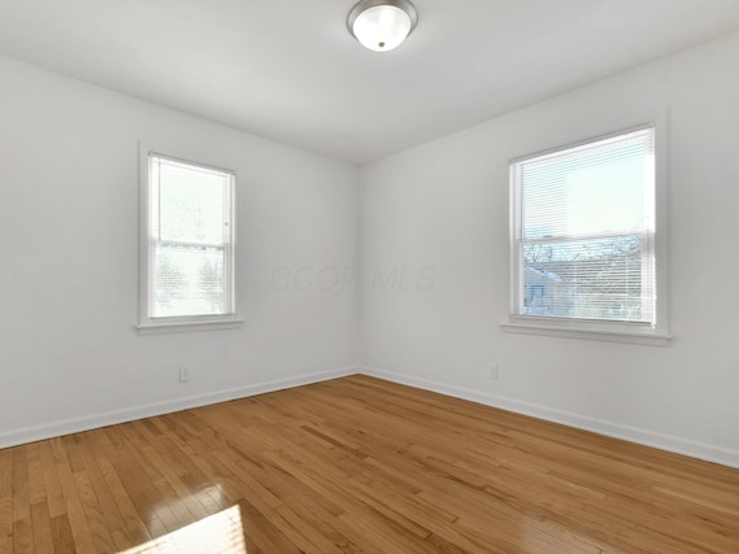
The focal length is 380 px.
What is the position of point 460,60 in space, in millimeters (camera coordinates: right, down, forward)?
(644, -1551, 2726)

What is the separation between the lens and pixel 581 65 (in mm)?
2845

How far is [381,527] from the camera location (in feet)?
5.86

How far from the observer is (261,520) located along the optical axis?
182cm

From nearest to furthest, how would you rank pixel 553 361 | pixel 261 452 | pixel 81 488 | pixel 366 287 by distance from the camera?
1. pixel 81 488
2. pixel 261 452
3. pixel 553 361
4. pixel 366 287

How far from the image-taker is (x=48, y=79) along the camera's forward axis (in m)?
2.73

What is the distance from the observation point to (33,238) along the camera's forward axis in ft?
8.68

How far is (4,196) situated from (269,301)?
2300 millimetres

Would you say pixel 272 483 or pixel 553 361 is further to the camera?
pixel 553 361

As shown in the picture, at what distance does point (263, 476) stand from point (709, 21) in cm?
390

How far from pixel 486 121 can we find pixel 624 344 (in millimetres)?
2325

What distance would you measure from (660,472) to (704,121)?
7.57 ft

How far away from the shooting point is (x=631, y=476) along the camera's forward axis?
234cm

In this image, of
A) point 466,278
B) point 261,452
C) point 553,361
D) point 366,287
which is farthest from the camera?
point 366,287

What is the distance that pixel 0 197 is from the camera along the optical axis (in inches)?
99.2

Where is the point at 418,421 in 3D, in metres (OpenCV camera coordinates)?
(0.41, 1.23, 3.24)

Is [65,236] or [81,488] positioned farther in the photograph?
[65,236]

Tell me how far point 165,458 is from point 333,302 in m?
2.62

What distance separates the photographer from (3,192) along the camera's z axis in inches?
99.6

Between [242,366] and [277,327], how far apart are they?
56 cm

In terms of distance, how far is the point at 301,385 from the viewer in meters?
4.29

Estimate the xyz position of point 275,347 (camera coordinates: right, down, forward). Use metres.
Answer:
(-1.05, 0.78, 4.13)

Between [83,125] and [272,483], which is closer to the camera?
[272,483]
